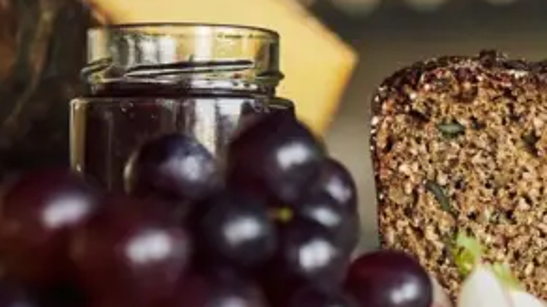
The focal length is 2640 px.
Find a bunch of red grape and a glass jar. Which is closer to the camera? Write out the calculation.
Bunch of red grape: pixel (169, 270), depth ≈ 51.2 cm
Glass jar: pixel (169, 90), depth ≈ 61.0 cm
Comparison: 51.2 < 61.0
Answer: bunch of red grape
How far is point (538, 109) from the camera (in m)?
0.674
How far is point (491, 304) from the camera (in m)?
0.579
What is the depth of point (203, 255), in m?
0.525
